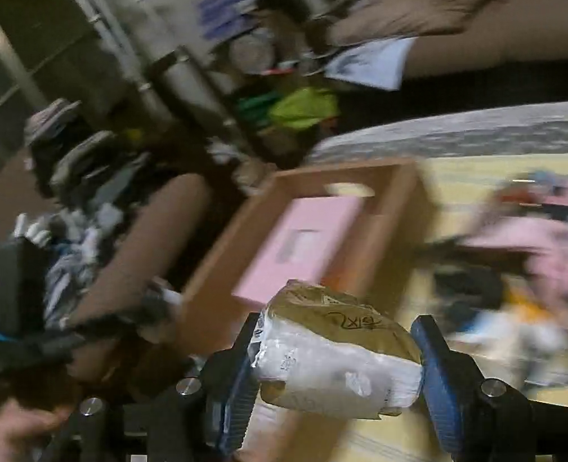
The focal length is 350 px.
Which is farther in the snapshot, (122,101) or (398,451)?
(122,101)

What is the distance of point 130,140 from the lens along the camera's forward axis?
123.3 centimetres

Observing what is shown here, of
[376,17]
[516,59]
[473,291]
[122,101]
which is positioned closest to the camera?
[473,291]

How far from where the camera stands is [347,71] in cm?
107.4

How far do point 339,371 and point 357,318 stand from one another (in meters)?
0.02

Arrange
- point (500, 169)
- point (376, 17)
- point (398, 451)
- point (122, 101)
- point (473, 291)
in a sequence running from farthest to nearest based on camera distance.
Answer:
1. point (122, 101)
2. point (376, 17)
3. point (500, 169)
4. point (473, 291)
5. point (398, 451)

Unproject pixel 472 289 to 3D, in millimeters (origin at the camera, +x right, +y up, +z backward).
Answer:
(165, -53, -271)

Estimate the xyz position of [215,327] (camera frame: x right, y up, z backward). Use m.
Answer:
(-0.092, -0.125, -0.440)

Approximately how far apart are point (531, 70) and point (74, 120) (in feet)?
4.79

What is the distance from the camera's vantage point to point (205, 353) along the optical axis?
1.403ft

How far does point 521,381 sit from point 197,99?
1.84m

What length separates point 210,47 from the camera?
173.9 cm

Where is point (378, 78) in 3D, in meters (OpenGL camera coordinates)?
(0.285, 0.484, -0.988)

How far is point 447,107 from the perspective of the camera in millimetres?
953

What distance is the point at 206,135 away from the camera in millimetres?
1629

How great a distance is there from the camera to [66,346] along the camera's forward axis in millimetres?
205

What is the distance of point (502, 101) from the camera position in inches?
32.47

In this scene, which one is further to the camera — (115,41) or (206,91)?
(206,91)

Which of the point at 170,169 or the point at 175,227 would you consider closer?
the point at 175,227

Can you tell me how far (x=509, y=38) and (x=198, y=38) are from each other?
5.398 ft

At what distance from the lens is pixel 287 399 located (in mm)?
103

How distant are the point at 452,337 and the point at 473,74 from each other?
0.87m

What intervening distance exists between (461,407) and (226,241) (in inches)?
15.94
